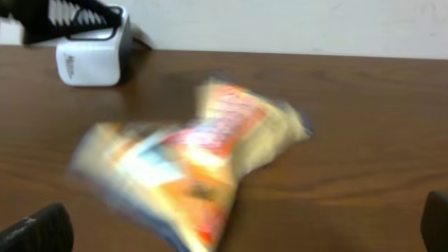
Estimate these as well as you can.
> Does the hand's line of travel pass the snack bag @ (165,169) at a distance of 2 inches or less?
A) No
B) Yes
A
